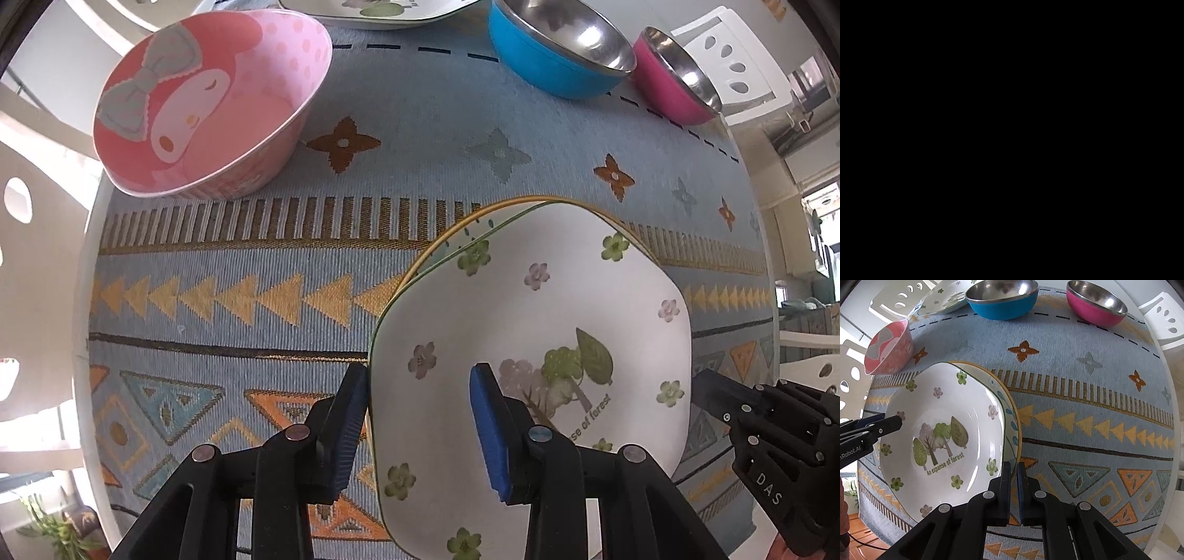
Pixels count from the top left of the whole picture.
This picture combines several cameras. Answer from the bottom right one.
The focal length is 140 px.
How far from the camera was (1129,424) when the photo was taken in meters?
0.148

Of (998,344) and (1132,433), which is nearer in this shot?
(1132,433)

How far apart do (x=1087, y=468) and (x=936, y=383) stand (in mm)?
208

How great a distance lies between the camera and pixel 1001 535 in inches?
5.41

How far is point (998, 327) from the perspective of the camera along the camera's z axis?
0.660ft

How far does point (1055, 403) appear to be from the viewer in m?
0.165

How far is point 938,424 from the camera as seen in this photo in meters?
0.161

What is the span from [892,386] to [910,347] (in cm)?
8.6

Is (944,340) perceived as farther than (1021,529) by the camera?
Yes

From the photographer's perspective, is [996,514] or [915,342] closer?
[996,514]

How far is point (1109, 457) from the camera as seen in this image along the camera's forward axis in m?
0.143

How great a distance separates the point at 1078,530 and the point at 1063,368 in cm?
17.8

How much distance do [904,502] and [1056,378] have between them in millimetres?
257

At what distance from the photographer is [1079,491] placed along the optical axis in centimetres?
14.0

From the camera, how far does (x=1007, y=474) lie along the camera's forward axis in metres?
0.095

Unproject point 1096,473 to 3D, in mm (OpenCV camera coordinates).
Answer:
(102, 63, 142)

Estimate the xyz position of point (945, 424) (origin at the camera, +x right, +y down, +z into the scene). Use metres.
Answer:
(-0.080, 0.004, 0.159)
